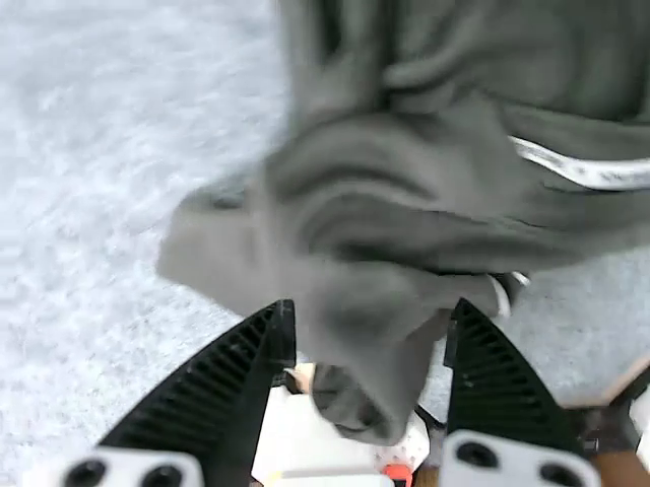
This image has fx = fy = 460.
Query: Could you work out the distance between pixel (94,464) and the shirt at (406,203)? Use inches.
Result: 6.1 inches.
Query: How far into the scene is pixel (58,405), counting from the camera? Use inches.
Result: 10.7 inches.
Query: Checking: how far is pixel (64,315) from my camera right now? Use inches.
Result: 9.5 inches.
